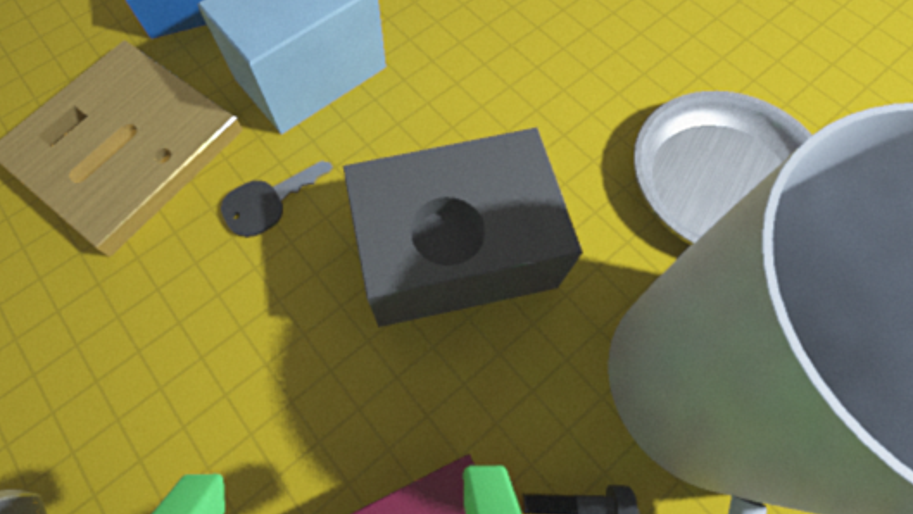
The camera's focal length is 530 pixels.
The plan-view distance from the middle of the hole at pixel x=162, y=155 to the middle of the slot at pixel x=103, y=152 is 2.9 centimeters.
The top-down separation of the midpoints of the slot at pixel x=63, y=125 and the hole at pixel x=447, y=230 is 20.2 centimeters.
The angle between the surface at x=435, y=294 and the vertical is 0 deg.
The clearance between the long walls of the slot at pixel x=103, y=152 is 1.0 centimeters.
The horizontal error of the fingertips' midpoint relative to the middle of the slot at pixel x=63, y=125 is 22.6 centimeters.
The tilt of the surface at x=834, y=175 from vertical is 1 deg.
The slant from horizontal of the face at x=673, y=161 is 0 deg.
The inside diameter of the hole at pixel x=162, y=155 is 0.8 centimeters.
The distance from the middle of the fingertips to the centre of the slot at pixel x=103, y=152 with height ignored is 19.7 centimeters.
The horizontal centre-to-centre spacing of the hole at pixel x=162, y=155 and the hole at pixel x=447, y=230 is 14.6 centimeters.
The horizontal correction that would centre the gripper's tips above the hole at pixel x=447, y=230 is 9.2 centimeters.
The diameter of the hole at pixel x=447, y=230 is 2.8 centimeters.
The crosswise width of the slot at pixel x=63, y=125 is 1.1 centimeters.
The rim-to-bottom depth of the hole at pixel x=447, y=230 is 1.3 centimeters.
